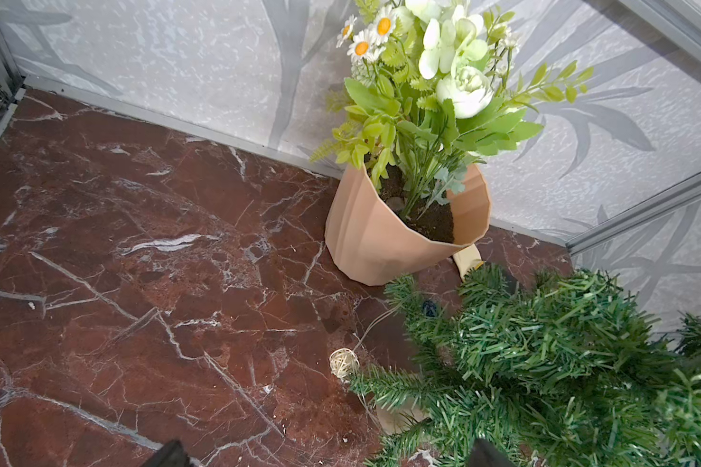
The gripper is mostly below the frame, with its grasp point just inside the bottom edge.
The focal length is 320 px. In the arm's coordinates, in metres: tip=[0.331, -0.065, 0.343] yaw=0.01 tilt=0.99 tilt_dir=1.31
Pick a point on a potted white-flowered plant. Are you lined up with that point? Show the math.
Potted white-flowered plant: pixel (436, 101)
Where the gripper would land if lowered vertically: (215, 449)
Error right in the picture ~ 0.122 m
Error up in the picture ~ 0.257 m
Picture right, in the arm's axes = (cos(yaw), sin(yaw)) = (cos(0.01), sin(0.01)) = (1.000, 0.010)
Picture up, in the arm's axes = (-sin(yaw), cos(yaw)) = (-0.010, 1.000)
Move = error right * picture right + error up * picture up = 0.122 * (1.000, 0.010) + 0.257 * (-0.010, 1.000) = (0.119, 0.258) m
Goal = tip + move = (0.331, -0.065) + (0.119, 0.258) = (0.450, 0.193) m
Length of the move = sqrt(0.119**2 + 0.258**2) = 0.284 m
Lined up (within 0.02 m)? 0.284 >= 0.02, so no
